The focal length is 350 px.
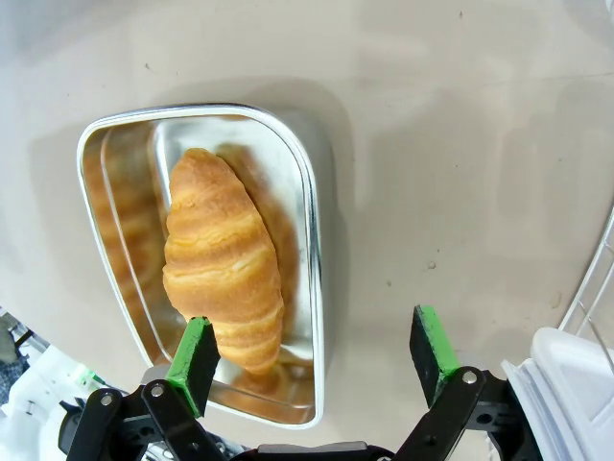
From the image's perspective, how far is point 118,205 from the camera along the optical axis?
0.578 ft

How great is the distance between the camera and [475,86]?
0.129 metres

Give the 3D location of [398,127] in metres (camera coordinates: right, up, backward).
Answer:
(0.041, 0.049, -0.149)

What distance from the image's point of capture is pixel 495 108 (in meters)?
0.130

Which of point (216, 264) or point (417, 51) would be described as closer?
point (417, 51)

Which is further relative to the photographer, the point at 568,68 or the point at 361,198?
the point at 361,198

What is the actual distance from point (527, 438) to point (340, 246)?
13.6 centimetres

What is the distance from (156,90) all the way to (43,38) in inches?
5.34

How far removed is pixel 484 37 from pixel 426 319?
0.118m

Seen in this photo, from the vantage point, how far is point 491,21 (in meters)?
0.112

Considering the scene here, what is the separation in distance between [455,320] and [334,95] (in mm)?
140

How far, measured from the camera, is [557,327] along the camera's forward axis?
16.7 centimetres

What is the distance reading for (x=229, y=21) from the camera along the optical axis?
14.6 cm

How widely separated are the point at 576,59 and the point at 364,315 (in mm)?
181

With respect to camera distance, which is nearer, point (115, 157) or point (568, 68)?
point (568, 68)

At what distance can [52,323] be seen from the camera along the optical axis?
1.316 ft

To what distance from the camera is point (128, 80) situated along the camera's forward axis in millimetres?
178

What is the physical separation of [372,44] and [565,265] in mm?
147

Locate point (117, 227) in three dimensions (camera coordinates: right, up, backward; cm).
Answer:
(-10.7, 0.6, -17.7)

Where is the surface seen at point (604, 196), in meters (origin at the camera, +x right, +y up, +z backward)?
(0.146, 0.020, -0.126)

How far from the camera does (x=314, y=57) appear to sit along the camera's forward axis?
0.145 m
